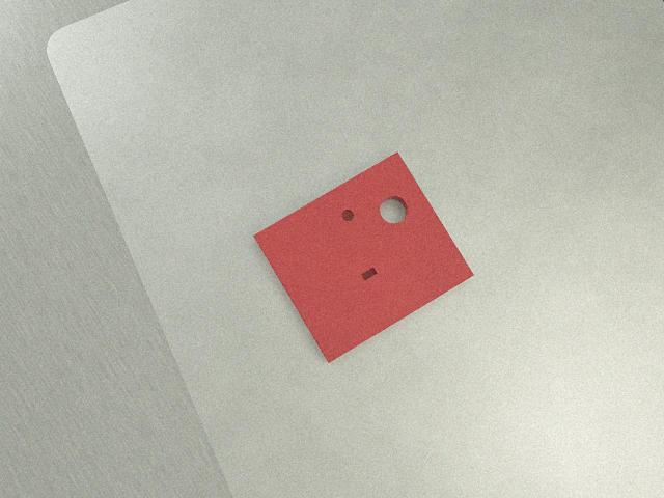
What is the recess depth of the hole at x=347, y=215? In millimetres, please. 5mm
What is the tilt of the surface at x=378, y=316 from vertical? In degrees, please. 90°
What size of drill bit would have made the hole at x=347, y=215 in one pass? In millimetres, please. 7mm
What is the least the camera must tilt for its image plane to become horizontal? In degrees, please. 8°
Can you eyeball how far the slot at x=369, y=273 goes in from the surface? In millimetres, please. 6mm
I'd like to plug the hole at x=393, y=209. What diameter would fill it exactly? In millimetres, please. 17mm
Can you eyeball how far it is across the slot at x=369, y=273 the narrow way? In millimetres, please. 4mm
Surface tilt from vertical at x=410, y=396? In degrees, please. 90°
